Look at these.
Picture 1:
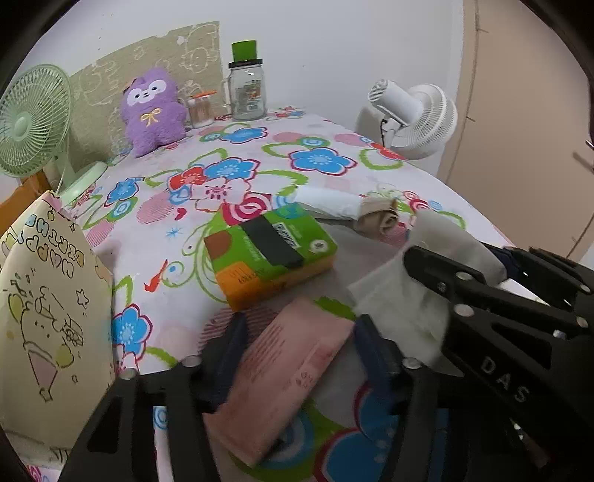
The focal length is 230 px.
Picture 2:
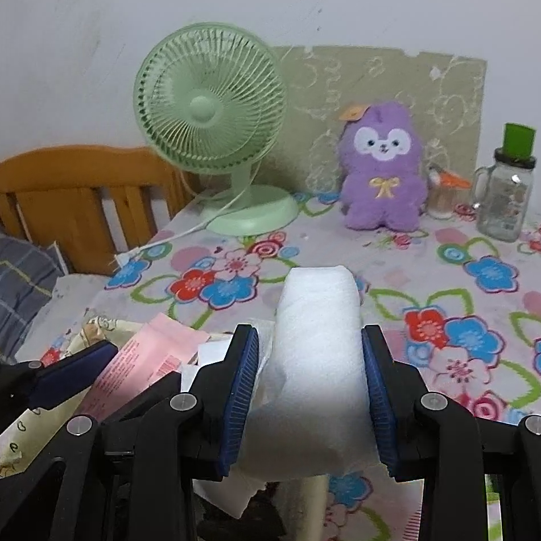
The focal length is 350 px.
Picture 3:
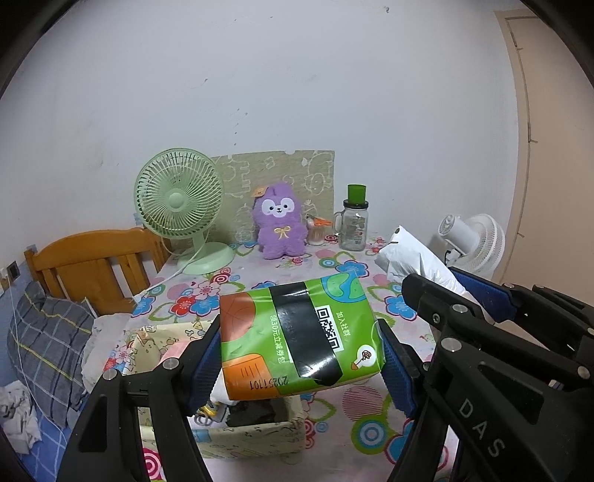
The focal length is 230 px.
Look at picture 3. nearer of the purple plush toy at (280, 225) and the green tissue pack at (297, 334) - The green tissue pack
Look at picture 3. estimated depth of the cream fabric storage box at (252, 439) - 14.9 centimetres
